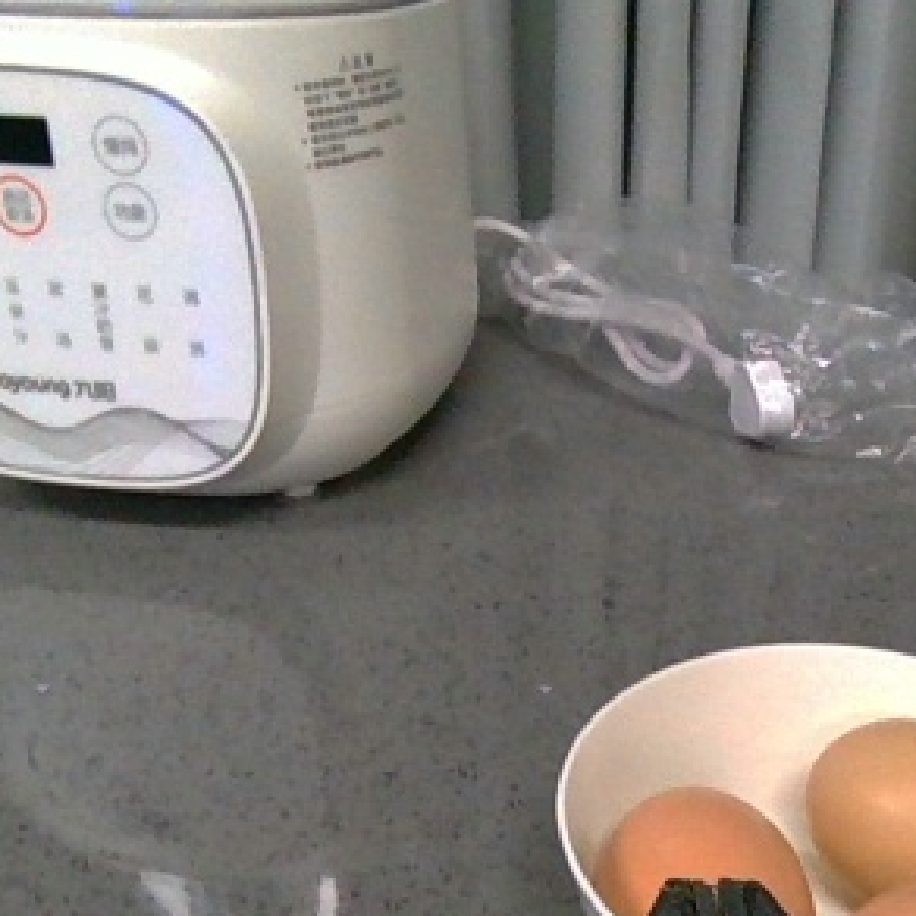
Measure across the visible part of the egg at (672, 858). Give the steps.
True span ≈ 4.0 cm
Opposite edges: (601, 855), (801, 866)
Span in pixels = √((801 - 601)² + (866 - 855)²) = 200 px
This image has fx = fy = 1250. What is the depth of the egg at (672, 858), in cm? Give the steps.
Depth = focal length · true span / span in pixels = 1250 · 4.0 / 200 = 25.0 cm
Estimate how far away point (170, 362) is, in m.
0.398
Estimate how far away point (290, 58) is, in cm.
37.0
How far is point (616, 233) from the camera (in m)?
0.588
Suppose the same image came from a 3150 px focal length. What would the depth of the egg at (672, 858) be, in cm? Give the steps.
Depth = focal length · true span / span in pixels = 3150 · 4.0 / 200 = 63.0 cm
